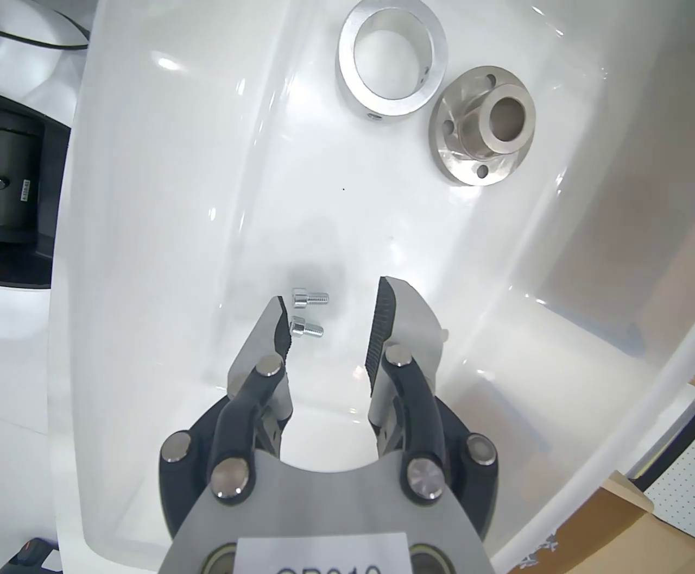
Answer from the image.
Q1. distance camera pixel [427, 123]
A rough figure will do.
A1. About 14 cm from the camera.

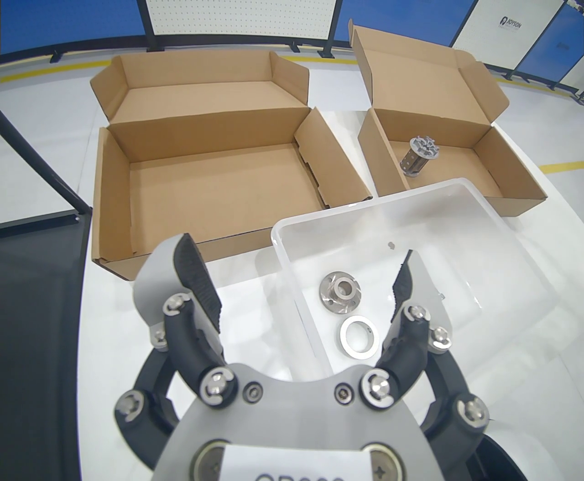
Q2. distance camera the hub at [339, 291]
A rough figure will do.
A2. About 29 cm from the camera.

